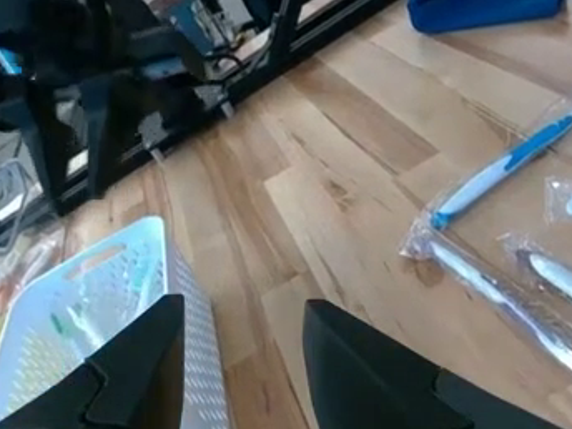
<question>Depth of the point at (476, 78) from the viewer?</question>
<answer>approximately 49.4 centimetres</answer>
<question>Is distance camera to the point at (562, 0) smaller than 100 centimetres?</question>
<answer>yes</answer>
<question>How far does the point at (456, 403) sit from the point at (369, 308)?</question>
<answer>approximately 29.5 centimetres</answer>
<question>Is the point at (276, 371) more than 70 centimetres from where the picture was taken?</question>
<answer>no</answer>
<question>depth from camera for the point at (369, 308)</question>
<answer>approximately 35.8 centimetres</answer>
<question>Depth check: is the point at (456, 403) in front of the point at (188, 172) from the camera's point of view?</question>
<answer>yes</answer>
